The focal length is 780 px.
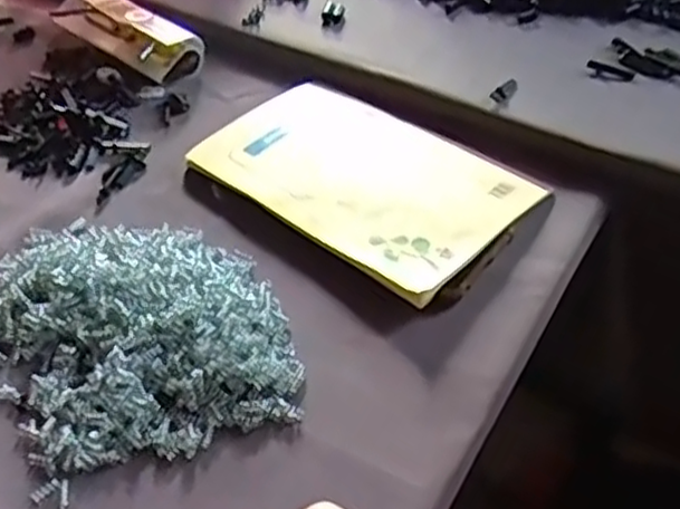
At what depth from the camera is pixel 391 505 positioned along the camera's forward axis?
0.371 m

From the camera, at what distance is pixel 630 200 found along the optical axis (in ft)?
1.733

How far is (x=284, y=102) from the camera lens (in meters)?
0.582

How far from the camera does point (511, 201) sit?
1.647ft

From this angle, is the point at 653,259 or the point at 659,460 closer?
the point at 653,259

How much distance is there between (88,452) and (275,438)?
0.091m

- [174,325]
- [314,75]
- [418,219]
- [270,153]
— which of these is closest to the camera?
[174,325]

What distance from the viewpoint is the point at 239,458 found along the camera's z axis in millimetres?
388

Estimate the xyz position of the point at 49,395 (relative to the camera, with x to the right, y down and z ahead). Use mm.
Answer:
(-151, 74, 409)

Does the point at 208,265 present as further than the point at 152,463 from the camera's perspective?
Yes

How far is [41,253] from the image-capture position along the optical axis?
1.544 ft

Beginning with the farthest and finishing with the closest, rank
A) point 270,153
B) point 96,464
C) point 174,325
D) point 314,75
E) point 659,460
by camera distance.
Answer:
1. point 659,460
2. point 314,75
3. point 270,153
4. point 174,325
5. point 96,464

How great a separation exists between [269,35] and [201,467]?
39.1cm

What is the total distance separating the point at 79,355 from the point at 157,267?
66mm

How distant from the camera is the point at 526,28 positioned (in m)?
0.648

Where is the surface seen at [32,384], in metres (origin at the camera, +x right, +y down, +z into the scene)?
(-0.163, 0.069, 0.416)

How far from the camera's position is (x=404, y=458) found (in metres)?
0.383

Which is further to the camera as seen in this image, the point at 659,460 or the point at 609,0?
the point at 659,460

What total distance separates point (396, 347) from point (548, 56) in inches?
12.01

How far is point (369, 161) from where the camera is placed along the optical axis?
529mm

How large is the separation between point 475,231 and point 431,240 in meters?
0.029

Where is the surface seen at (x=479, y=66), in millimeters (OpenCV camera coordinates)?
(110, -148, 610)

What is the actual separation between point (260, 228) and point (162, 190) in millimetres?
84
